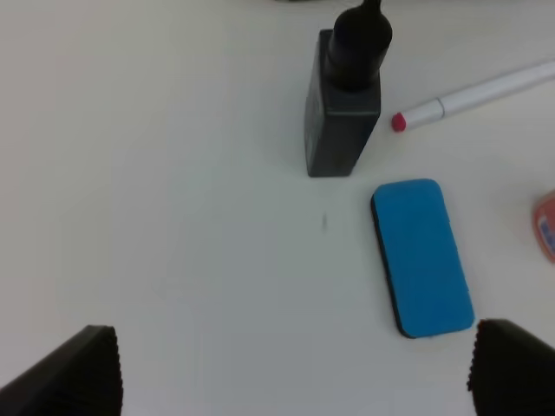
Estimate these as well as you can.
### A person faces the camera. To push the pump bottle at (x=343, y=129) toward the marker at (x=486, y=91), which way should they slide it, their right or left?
Left

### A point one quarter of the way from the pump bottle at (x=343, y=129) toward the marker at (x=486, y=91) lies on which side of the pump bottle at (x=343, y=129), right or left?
Right

